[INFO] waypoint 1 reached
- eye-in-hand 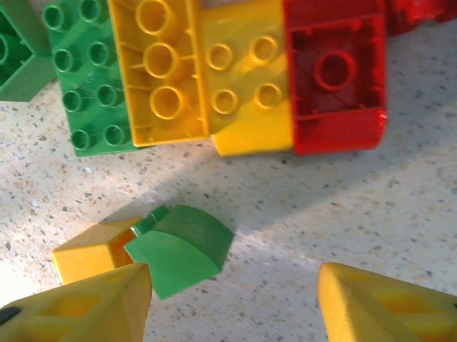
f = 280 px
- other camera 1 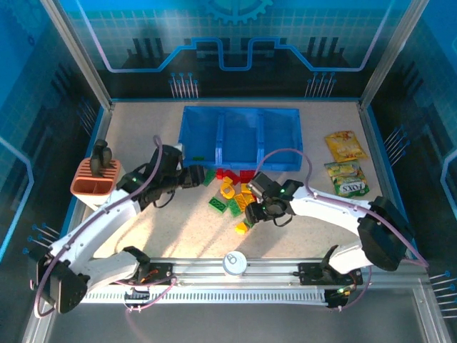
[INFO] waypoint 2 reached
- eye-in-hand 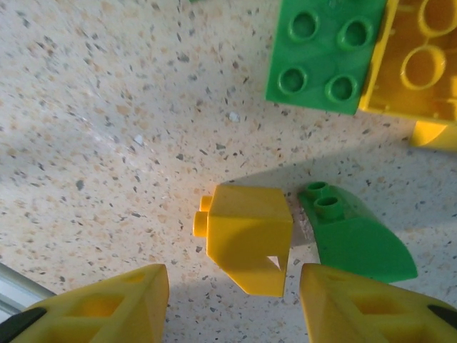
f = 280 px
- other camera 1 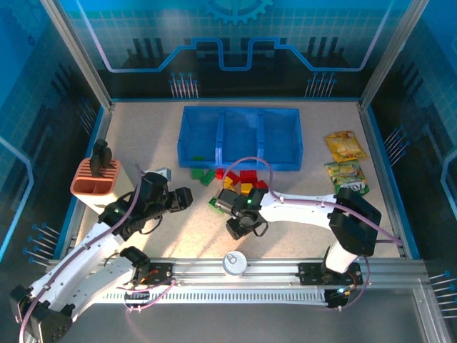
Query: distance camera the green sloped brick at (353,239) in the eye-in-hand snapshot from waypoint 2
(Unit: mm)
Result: 93 mm
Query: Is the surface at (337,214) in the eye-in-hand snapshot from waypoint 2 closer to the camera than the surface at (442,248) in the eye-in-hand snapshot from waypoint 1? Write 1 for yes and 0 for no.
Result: 1
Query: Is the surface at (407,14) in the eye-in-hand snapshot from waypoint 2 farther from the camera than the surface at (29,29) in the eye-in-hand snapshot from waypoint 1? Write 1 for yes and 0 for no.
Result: 0
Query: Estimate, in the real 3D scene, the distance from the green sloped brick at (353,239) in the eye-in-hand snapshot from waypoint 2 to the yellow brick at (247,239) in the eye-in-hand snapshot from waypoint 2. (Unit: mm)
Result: 35 mm
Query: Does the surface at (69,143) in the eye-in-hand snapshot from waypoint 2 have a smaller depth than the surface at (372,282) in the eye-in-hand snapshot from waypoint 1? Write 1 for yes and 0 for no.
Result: 0
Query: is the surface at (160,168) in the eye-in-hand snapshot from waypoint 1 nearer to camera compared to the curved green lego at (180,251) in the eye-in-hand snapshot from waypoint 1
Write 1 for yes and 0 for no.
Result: 0
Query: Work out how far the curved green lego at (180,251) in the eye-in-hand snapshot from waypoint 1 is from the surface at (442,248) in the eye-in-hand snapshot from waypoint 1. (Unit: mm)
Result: 115 mm
